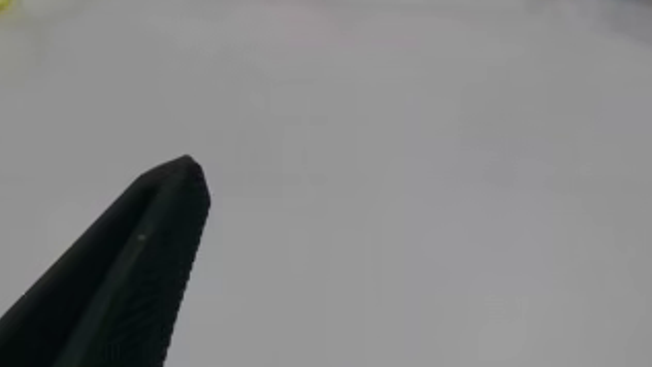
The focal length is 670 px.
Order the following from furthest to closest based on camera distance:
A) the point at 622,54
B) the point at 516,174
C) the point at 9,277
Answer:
1. the point at 622,54
2. the point at 516,174
3. the point at 9,277

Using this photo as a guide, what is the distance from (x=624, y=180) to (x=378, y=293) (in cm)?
14.6

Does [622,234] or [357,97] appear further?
[357,97]

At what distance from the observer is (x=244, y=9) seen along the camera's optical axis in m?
0.47

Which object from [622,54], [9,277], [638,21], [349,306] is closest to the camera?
[349,306]

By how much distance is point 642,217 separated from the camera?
0.31m

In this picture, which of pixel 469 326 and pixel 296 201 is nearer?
pixel 469 326

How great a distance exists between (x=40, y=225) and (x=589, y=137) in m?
0.28

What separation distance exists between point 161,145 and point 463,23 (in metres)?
0.22

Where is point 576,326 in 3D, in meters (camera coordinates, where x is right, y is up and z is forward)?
(0.104, -0.059, 0.264)

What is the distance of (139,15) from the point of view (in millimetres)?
468

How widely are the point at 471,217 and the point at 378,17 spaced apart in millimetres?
197

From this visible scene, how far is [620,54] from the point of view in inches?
16.35

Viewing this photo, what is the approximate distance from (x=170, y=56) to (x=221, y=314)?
0.20 meters

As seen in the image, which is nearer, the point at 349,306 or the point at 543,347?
the point at 543,347

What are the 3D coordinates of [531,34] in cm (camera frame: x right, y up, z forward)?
(13.8, 10.0, 43.8)

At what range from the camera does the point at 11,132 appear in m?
0.38

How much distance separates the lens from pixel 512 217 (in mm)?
312

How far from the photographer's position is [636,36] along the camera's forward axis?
43.2 cm

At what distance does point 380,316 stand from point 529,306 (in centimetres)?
6.3

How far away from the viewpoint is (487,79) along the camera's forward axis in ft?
1.31

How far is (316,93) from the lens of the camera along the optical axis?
39.4 cm

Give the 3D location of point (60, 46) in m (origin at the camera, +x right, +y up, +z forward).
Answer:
(-0.161, 0.084, 0.440)
